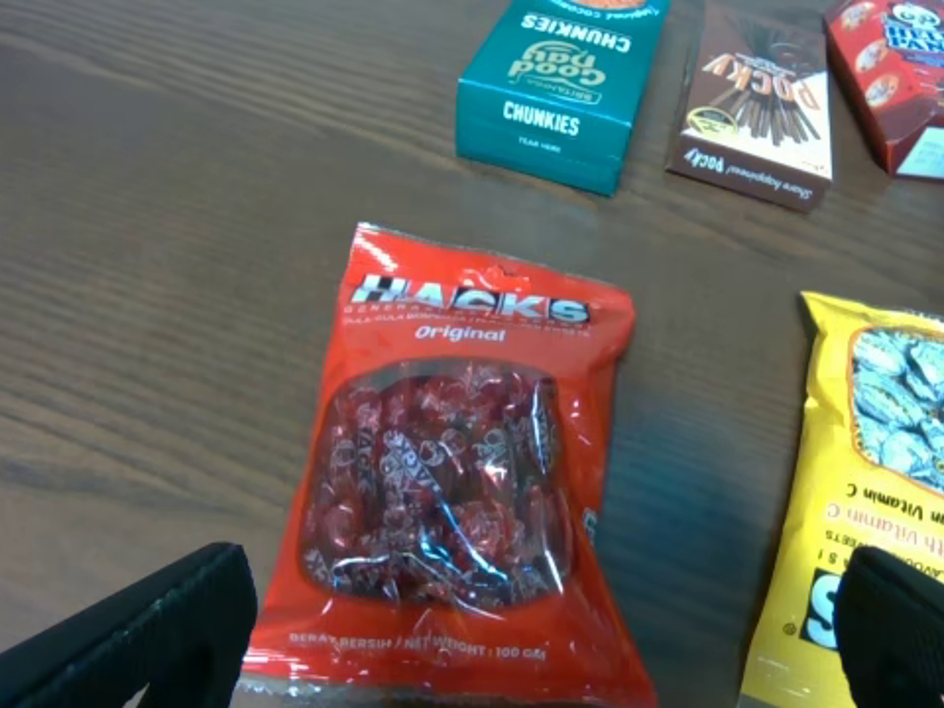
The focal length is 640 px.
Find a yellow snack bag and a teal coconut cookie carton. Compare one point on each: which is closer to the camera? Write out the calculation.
Yellow snack bag: pixel (931, 482), depth ≈ 20.7 cm
Teal coconut cookie carton: pixel (549, 87), depth ≈ 27.9 cm
Depths: 20.7 < 27.9
Closer: yellow snack bag
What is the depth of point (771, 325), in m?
0.272
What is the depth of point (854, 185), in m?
0.340
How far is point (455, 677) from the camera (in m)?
0.156
